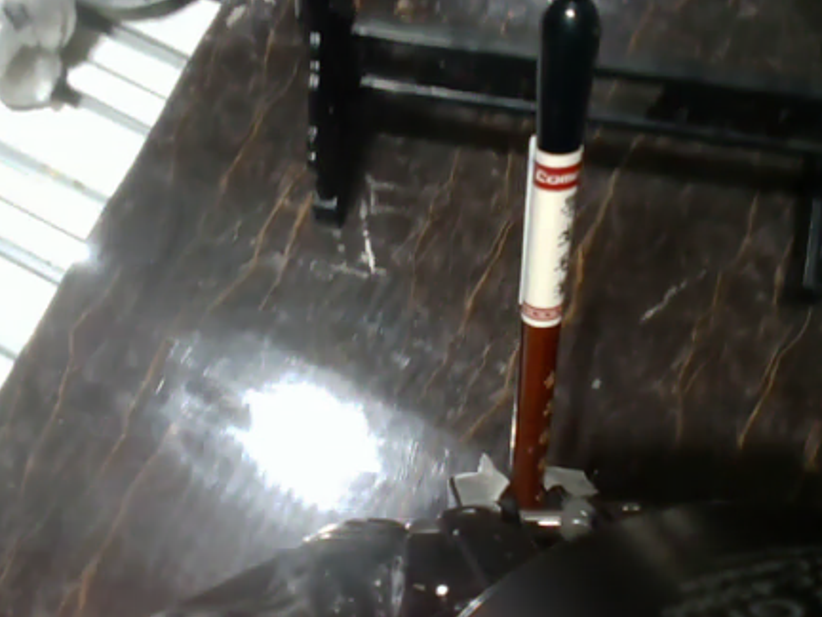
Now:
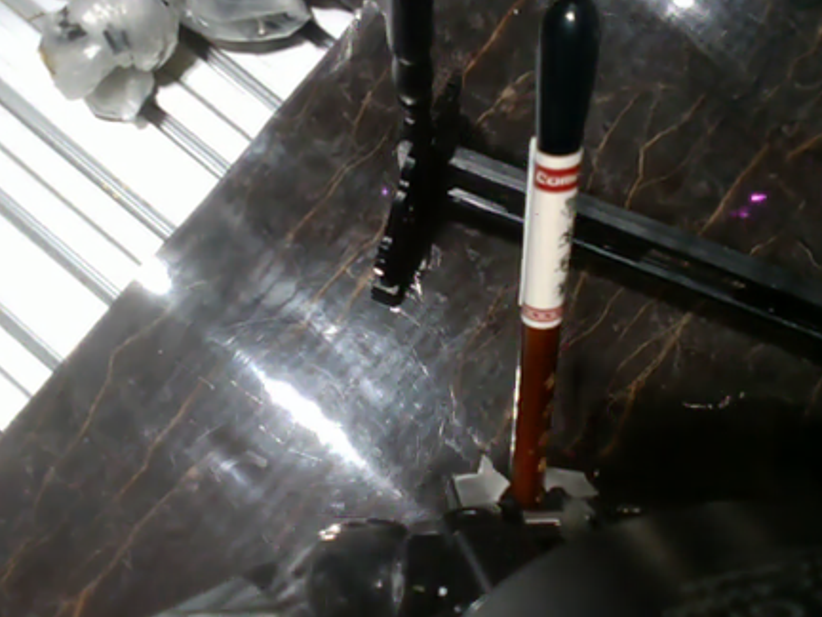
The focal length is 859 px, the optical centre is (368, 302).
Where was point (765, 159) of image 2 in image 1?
[654, 15]
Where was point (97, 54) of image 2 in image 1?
[0, 32]
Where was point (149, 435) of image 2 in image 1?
[122, 402]
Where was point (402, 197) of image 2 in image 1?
[316, 83]
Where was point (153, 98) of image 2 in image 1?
[64, 80]
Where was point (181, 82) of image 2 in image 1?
[89, 60]
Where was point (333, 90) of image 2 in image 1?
[237, 35]
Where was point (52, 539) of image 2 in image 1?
[44, 527]
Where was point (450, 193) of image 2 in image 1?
[363, 82]
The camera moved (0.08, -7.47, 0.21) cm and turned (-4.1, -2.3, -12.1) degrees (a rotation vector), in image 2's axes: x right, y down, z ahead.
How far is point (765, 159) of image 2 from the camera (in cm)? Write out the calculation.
Same point in image 1: (654, 15)
Lens distortion: small
Without the rotation = (654, 15) rotated by (4.1, 2.3, 12.1) degrees = (763, 14)
Disparity in y = 14 - 159 = -145 px
Pixels from centre = 14 - 302 = -288 px
Depth = (focal length * move down - pixels from centre * move ahead) / disparity = (859 * (-7.47) - (-288) * 0.21) / (-145) = (-6416.73 - (-60.48)) / (-145) = -6356.25 / (-145) = 43.8 cm
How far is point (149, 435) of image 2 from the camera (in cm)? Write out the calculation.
Same point in image 1: (122, 402)
Lens distortion: small
Without the rotation = (122, 402) rotated by (4.1, 2.3, 12.1) degrees = (151, 291)
Disparity in y = 291 - 435 = -144 px
Pixels from centre = 291 - 302 = -11 px
Depth = (focal length * move down - pixels from centre * move ahead) / disparity = (859 * (-7.47) - (-11) * 0.21) / (-144) = (-6416.73 - (-2.31)) / (-144) = -6414.42 / (-144) = 44.5 cm
